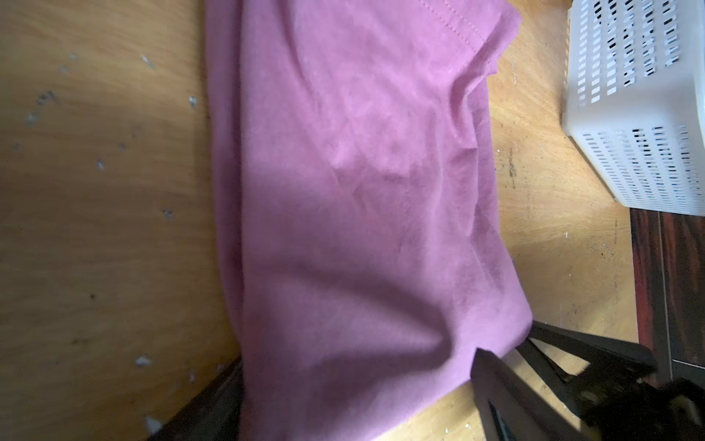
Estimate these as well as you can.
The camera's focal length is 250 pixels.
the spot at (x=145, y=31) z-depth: 84 mm.
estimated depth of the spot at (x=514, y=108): 240 mm.
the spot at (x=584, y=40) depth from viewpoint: 303 mm.
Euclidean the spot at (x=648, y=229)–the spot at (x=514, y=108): 537 mm.
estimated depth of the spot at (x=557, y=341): 181 mm.
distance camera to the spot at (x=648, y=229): 509 mm.
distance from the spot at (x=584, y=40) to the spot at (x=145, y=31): 439 mm.
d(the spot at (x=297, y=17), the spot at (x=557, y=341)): 247 mm.
